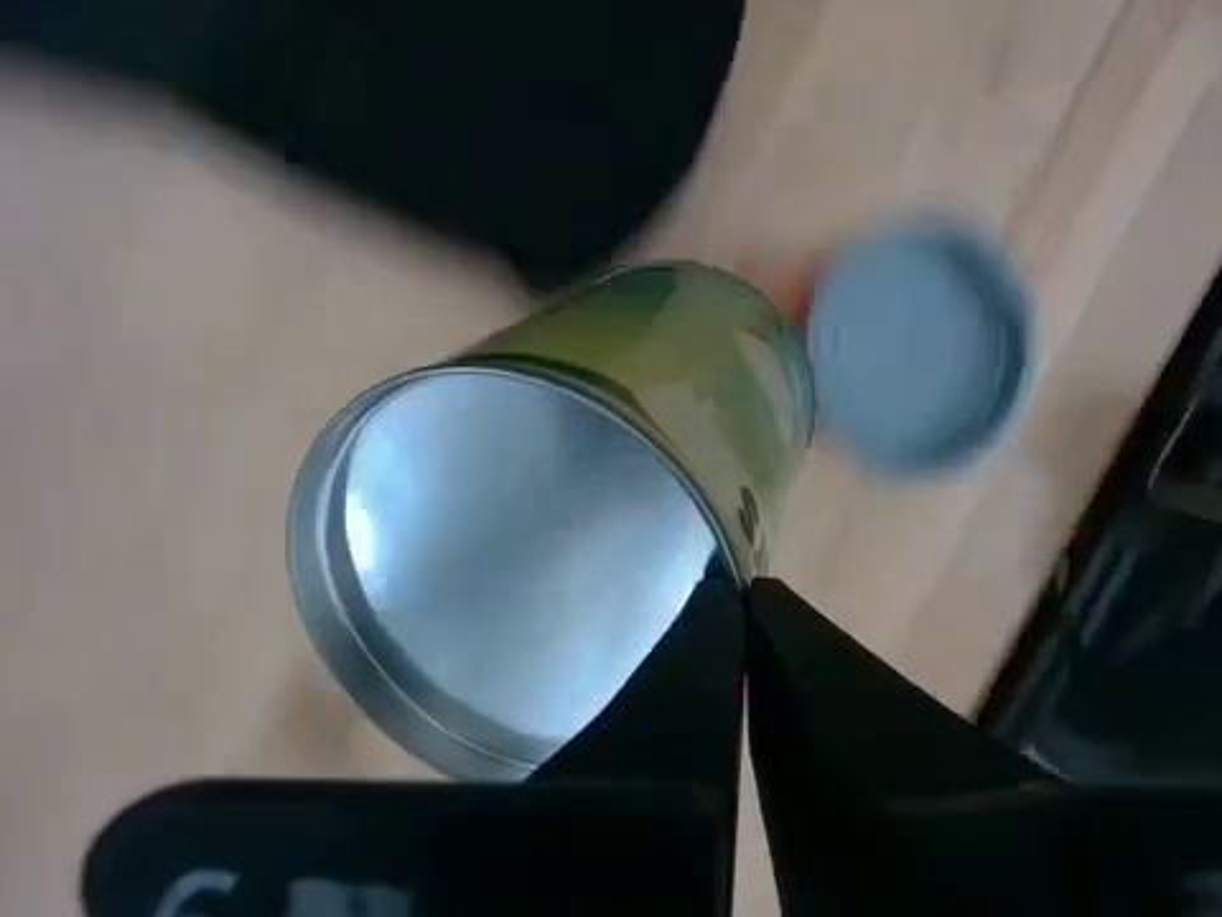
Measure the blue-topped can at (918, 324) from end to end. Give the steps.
Real span ≈ 6.3 cm
Edges: (904, 222), (938, 469)
Span in pixels = √((938 − 904)² + (469 − 222)²) = 249 px
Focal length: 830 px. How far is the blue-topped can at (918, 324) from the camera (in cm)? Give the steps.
Distance from the camera = focal length × real span ÷ span in pixels = 830 × 6.3 ÷ 249 = 21.0 cm
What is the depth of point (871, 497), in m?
0.30
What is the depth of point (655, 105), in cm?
24.1
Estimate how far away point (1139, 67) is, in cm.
30.4
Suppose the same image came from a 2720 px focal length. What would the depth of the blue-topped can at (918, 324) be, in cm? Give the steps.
Distance from the camera = focal length × real span ÷ span in pixels = 2720 × 6.3 ÷ 249 = 68.8 cm
